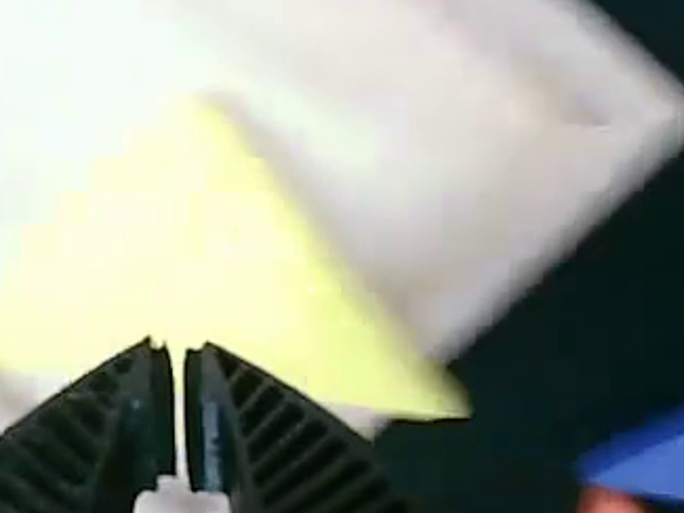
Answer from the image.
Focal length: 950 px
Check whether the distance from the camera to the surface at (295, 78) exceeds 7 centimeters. yes
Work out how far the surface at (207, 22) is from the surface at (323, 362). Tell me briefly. They're about 6.6 centimeters apart.
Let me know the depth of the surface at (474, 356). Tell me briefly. About 18.1 centimeters.
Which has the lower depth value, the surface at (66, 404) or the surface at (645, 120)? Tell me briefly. The surface at (66, 404) is nearer the lens.
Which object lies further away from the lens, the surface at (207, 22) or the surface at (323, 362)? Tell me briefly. The more distant is the surface at (323, 362).
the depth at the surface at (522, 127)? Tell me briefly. It's about 16.4 centimeters away.
